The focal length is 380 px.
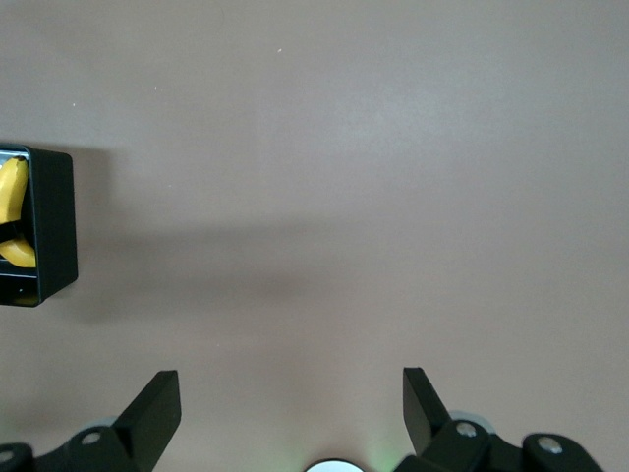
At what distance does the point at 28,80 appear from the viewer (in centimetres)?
61.0

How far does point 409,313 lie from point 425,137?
0.954 ft

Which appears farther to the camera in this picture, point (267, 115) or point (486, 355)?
point (486, 355)

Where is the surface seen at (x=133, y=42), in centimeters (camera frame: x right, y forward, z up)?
(-28.8, 59.1, 30.6)

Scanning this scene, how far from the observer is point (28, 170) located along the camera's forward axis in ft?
1.926

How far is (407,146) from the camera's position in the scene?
597mm

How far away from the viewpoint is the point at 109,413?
714 millimetres

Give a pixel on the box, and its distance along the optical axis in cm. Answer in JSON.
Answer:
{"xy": [49, 226], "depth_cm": 57.5}

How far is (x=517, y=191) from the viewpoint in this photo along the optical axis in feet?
1.970

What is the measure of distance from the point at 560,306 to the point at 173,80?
0.732 metres

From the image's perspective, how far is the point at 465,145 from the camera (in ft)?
1.942

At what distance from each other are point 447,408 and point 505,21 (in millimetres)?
638

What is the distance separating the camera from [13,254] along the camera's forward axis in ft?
1.920

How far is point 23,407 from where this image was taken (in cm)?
72.1

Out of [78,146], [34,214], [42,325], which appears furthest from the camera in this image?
[42,325]

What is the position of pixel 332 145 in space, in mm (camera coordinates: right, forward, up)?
(25, 603, 147)

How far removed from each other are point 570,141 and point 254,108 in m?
0.494

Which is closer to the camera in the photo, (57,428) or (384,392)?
(384,392)
